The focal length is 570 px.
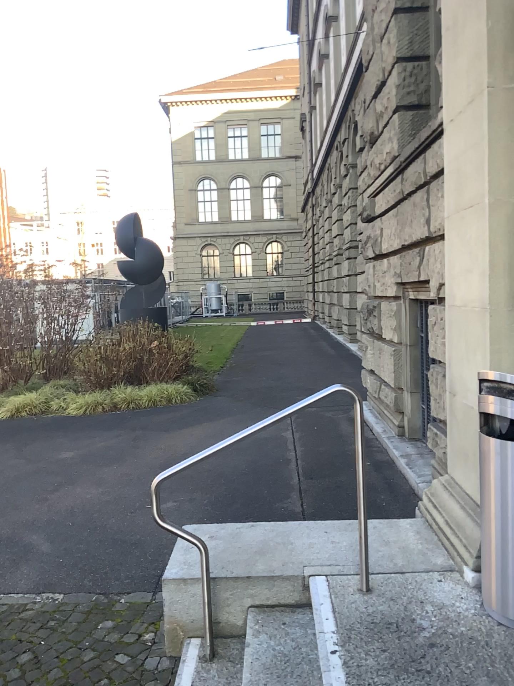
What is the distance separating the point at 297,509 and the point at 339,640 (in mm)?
2341

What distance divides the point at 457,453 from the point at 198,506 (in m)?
2.58

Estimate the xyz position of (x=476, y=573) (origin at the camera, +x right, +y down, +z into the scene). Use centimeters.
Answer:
(103, 111, 266)

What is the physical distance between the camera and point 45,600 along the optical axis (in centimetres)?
342

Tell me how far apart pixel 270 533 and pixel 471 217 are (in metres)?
2.01

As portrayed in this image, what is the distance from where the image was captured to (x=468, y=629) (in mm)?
2273

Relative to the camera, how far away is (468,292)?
2904mm

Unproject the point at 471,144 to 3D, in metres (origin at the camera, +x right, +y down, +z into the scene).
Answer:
(1.04, -0.92, 2.75)

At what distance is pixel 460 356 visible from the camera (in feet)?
9.87

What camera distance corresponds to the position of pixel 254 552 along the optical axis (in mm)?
3004

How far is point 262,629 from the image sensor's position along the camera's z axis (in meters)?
2.59

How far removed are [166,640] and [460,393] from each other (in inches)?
78.8

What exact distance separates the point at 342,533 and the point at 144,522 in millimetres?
1951

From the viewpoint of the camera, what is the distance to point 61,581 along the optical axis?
3.64 m

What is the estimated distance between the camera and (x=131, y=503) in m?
4.89

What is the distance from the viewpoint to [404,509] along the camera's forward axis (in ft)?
14.9

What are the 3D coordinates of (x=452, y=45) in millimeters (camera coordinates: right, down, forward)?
(1086, -1601, 3137)
